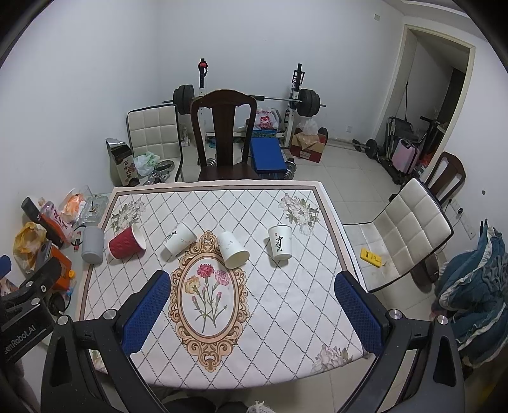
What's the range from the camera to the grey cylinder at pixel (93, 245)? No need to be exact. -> ~46 cm
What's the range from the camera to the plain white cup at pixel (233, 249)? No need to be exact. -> ~50 cm
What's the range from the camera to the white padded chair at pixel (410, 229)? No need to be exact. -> ~80 cm
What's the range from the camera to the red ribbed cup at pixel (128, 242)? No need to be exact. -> ~48 cm
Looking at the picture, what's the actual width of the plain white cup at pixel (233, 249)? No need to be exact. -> ~6 cm
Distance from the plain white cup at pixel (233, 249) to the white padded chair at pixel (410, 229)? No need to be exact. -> ~95 cm
